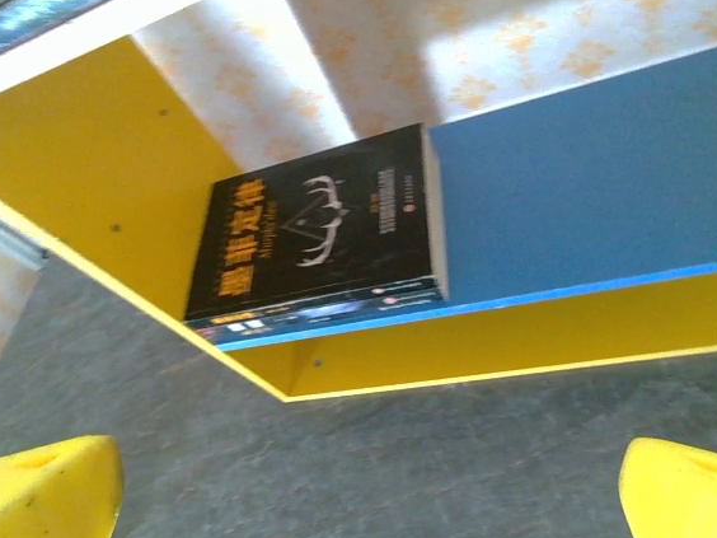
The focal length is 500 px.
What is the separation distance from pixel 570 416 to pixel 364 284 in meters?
0.224

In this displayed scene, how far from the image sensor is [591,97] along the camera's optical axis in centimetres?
41.3

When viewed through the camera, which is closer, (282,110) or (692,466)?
(692,466)

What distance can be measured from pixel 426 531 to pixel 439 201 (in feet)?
0.916

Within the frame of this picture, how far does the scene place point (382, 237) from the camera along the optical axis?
365mm

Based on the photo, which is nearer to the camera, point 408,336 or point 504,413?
point 504,413

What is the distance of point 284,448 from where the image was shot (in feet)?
1.691

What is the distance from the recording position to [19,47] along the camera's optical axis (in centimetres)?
20.4

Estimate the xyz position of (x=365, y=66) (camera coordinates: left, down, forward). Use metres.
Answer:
(-0.009, -0.253, 0.624)

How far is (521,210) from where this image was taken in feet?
1.250

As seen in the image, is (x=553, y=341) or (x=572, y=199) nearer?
(x=572, y=199)

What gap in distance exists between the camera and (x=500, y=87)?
0.636 meters

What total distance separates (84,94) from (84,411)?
468mm

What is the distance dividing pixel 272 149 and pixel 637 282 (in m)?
0.558

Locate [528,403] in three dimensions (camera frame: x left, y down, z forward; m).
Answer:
(-0.153, 0.121, 0.440)

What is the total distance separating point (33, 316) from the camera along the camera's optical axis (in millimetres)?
833

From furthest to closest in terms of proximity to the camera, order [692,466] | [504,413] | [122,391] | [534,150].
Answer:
[122,391] → [504,413] → [534,150] → [692,466]

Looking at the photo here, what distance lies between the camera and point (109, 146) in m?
0.371

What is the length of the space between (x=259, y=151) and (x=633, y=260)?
566 mm

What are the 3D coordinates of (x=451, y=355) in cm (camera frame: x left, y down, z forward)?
(-9.2, 8.5, 48.3)

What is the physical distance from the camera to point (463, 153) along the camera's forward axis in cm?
43.7

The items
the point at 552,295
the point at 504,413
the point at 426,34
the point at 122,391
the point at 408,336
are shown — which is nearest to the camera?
the point at 552,295

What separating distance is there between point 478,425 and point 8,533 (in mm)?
426
